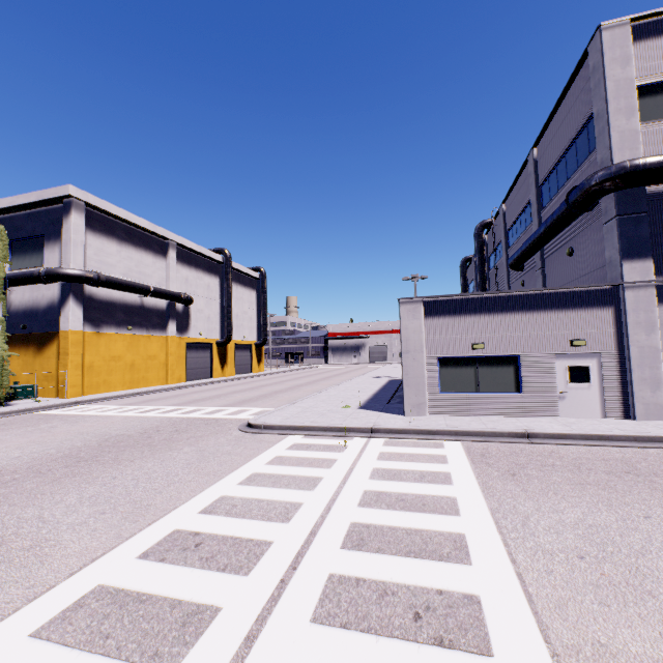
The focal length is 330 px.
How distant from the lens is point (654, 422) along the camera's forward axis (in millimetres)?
11414

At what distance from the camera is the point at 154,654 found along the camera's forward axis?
333cm

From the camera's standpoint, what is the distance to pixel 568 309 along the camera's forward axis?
498 inches

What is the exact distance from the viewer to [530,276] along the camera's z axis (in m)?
22.4

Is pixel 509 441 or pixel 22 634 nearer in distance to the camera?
pixel 22 634

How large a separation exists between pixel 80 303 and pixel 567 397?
31.0 m

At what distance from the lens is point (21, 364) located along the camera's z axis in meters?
26.1

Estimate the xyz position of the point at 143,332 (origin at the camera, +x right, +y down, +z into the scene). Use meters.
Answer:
(-17.80, 0.05, 31.39)

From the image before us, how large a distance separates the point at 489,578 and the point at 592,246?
15.4 m

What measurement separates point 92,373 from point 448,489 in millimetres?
28889

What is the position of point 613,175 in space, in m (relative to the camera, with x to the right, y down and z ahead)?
(9.99, -5.52, 11.73)

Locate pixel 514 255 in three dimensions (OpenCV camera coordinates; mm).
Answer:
(12040, -5014, 21828)

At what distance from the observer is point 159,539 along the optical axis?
17.9 ft

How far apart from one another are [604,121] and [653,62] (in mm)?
2554

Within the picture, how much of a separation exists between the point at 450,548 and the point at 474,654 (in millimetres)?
1772

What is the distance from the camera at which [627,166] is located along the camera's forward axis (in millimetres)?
11508

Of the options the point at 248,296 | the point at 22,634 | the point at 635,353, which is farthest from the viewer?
the point at 248,296

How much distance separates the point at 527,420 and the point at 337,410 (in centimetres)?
776

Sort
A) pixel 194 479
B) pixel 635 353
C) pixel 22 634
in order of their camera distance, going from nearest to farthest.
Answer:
pixel 22 634, pixel 194 479, pixel 635 353

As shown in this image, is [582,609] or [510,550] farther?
[510,550]

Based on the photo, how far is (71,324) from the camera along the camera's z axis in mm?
24484

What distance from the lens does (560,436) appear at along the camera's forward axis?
10336mm

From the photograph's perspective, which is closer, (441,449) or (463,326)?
(441,449)
